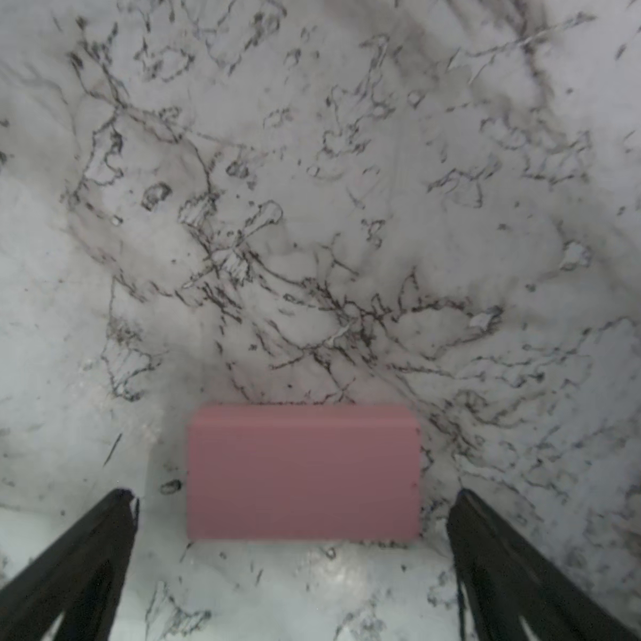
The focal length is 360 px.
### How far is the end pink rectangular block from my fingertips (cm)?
Approx. 1.3 cm

